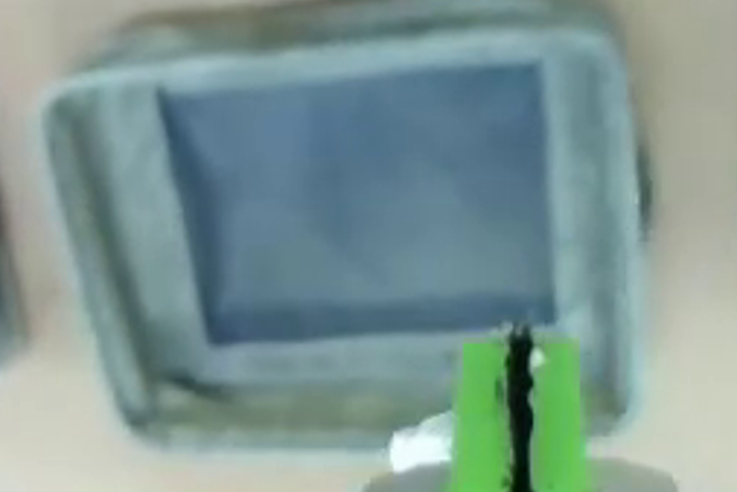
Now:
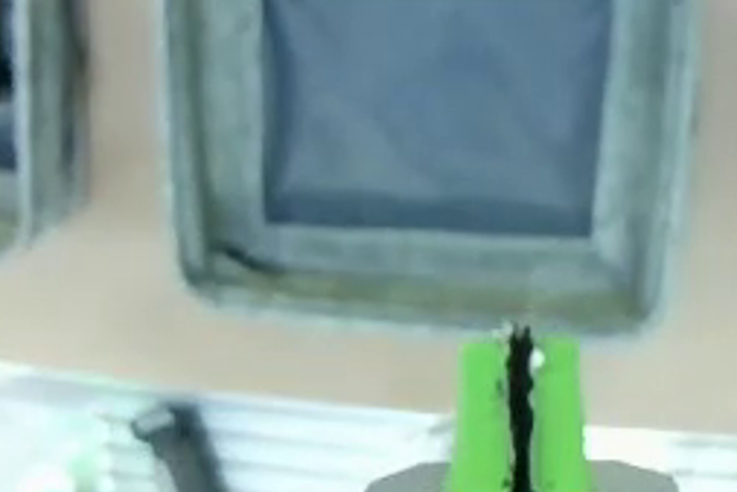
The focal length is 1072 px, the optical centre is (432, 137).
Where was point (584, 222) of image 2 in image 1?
[547, 309]
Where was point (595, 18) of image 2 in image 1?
[524, 94]
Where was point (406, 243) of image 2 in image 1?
[361, 351]
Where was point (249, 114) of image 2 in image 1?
[173, 240]
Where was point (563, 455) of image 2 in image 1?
on the gripper
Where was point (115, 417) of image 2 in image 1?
out of view
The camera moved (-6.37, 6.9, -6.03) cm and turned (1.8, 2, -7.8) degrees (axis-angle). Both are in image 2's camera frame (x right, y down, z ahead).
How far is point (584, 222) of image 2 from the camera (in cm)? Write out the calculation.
In image 1: (547, 309)
Lens distortion: small
Without the rotation = (547, 309) rotated by (-1.8, -2, 7.8) degrees = (483, 355)
Parallax in y = 355 - 222 = 133 px
Pixels from centre = 355 - 137 = 218 px
Depth = (focal length * move down - pixels from centre * move ahead) / parallax = (1072 * 6.9 - 218 * (-6.03)) / 133 = (7396.8 - (-1314.54)) / 133 = 8711.34 / 133 = 65.5 cm
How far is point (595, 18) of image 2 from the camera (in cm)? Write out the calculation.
In image 1: (524, 94)
Lens distortion: small
Without the rotation = (524, 94) rotated by (-1.8, -2, 7.8) degrees = (489, 138)
Parallax in y = 138 - 18 = 120 px
Pixels from centre = 138 - 137 = 1 px
Depth = (focal length * move down - pixels from centre * move ahead) / parallax = (1072 * 6.9 - 1 * (-6.03)) / 120 = (7396.8 - (-6.03)) / 120 = 7402.83 / 120 = 61.7 cm
